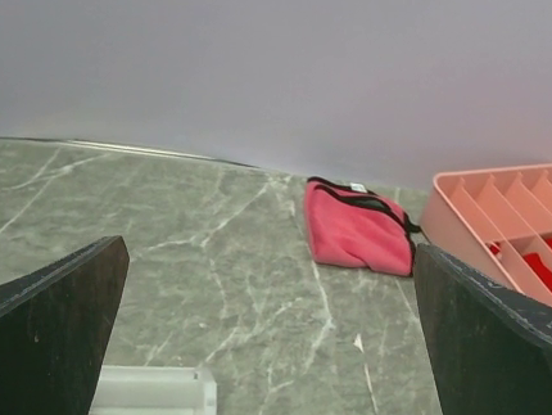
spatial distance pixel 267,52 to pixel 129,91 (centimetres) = 19.5
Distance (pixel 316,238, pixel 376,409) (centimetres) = 22.1
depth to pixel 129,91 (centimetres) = 67.9
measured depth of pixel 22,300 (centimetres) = 9.5
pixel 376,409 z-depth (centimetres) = 52.2
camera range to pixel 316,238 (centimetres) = 65.4
